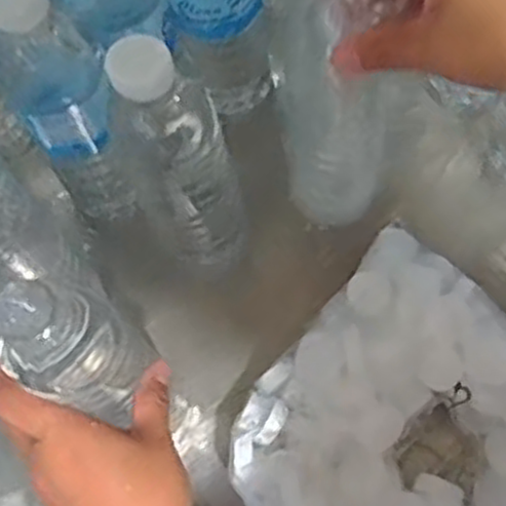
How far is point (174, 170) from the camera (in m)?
0.430
